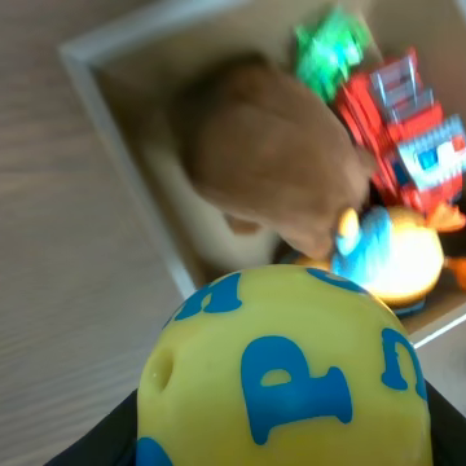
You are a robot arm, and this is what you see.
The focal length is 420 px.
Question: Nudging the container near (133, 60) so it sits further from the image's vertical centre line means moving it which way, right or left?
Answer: left

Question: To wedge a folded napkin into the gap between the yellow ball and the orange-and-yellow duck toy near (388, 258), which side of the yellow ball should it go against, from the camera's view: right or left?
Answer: right

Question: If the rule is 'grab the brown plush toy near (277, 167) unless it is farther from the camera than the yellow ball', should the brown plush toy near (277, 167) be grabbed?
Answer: no

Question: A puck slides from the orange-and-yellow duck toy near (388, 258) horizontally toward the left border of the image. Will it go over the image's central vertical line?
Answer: yes

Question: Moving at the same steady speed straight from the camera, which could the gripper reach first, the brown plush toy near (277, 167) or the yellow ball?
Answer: the yellow ball

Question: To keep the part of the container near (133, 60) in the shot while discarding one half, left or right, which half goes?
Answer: right

